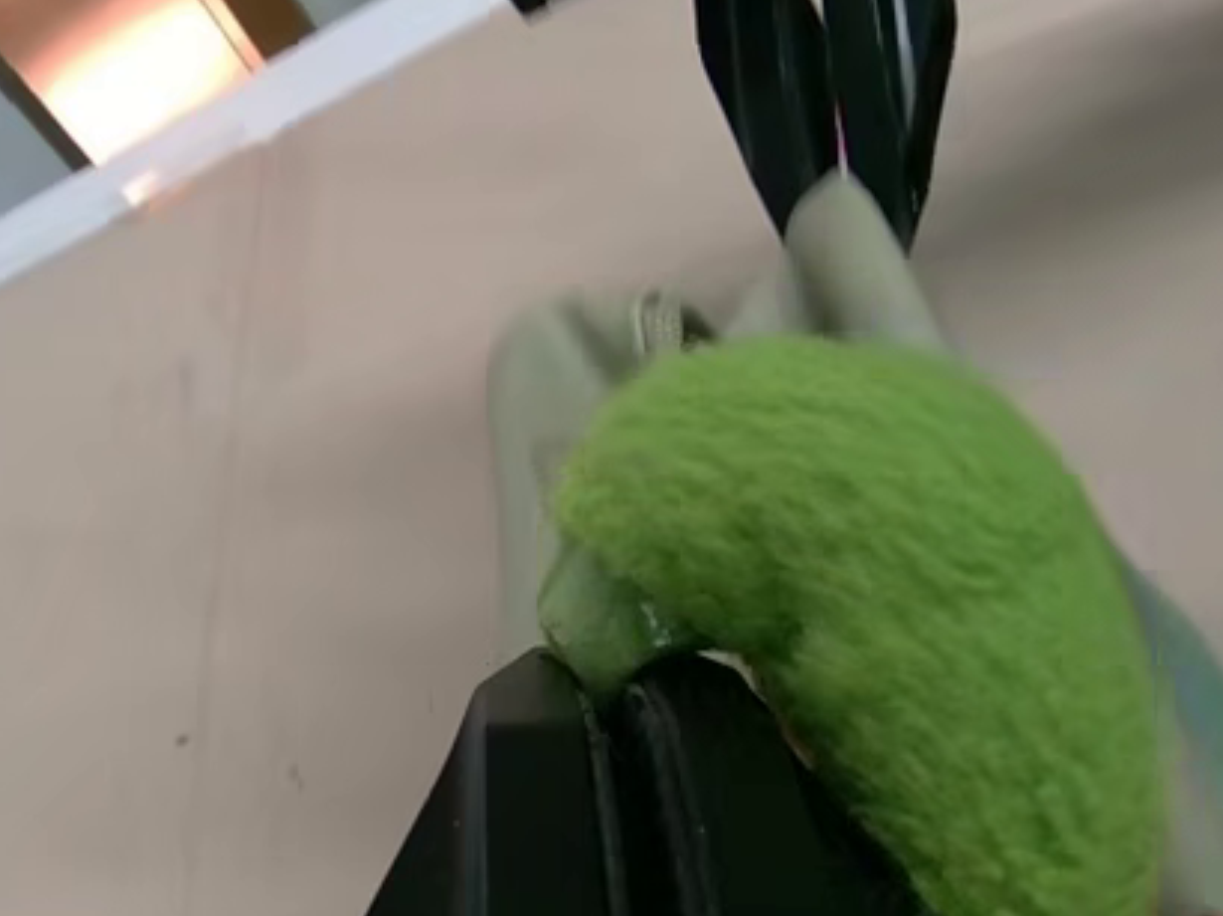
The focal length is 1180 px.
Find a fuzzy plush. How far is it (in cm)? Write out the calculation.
Position in the image: (824, 511)
Endpoints: (638, 377), (1153, 908)
Apparent size = sqrt((1153 - 638)**2 + (908 - 377)**2) = 740 px
True size ~ 4.7 cm
Distance from the camera = focal length * true size / apparent size = 1180 * 4.7 / 740 = 7.5 cm
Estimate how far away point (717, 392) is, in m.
0.076
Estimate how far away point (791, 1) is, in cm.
16.8
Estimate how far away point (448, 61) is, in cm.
56.4
